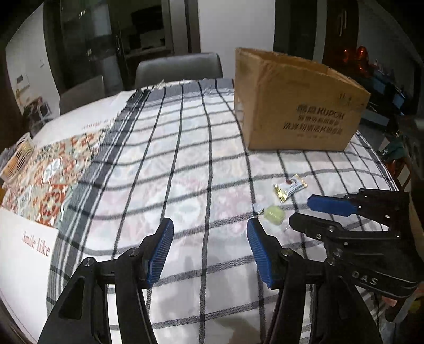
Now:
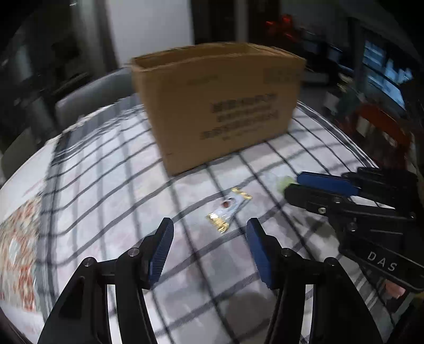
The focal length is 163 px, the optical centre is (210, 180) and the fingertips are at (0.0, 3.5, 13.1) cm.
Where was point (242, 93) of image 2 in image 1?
[320, 104]
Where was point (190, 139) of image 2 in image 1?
[276, 124]
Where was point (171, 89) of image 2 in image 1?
[279, 82]
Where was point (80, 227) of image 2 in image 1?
[147, 164]
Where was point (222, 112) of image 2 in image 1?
[303, 113]
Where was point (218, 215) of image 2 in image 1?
[281, 188]
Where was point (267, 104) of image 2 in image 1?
[335, 120]
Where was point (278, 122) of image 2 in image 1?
[339, 139]
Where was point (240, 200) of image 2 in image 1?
[299, 184]
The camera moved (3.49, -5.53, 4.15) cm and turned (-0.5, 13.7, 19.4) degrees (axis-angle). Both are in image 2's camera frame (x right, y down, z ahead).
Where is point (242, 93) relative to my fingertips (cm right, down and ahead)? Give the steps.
Match in image 1: (320, 104)
Lens distortion: too large to triangulate
Depth ≈ 17.0 cm
Right of the camera ≈ 3.8 cm
Down from the camera ≈ -10.2 cm
Offset = (right, down, depth) − fingertips = (3.8, -10.2, 17.0) − (0.0, 3.5, 13.1) = (3.8, -13.7, 3.9) cm
Between the fingers? no
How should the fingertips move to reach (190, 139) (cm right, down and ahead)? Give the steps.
Match in image 1: (276, 124)
Lens distortion: too large to triangulate
Depth ≈ 19.1 cm
Right of the camera = (x − centre x) × depth / focal length = (190 − 210) × 19.1 / 163 = -2.3 cm
Down from the camera = (y − centre y) × depth / focal length = (139 − 180) × 19.1 / 163 = -4.8 cm
Offset = (right, down, depth) − fingertips = (-2.3, -4.8, 19.1) − (0.0, 3.5, 13.1) = (-2.3, -8.3, 6.0) cm
Between the fingers? no
